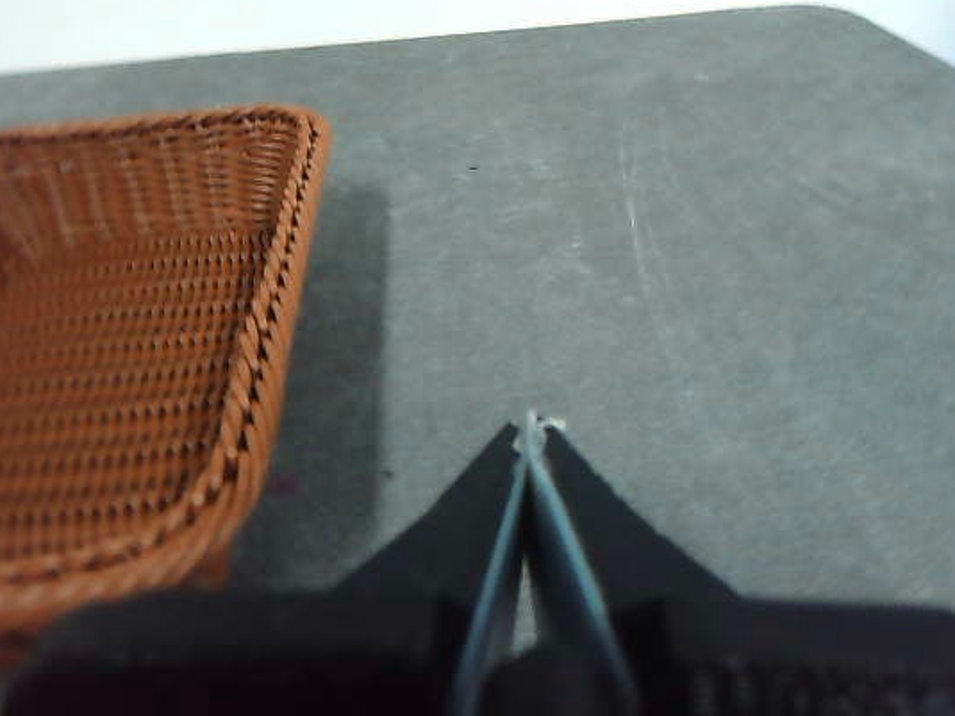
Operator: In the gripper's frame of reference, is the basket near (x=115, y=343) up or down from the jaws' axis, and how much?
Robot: 7.4 cm down
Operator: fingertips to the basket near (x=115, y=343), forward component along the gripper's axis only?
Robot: 19.4 cm
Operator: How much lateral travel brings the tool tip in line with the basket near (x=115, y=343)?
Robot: 17.7 cm left
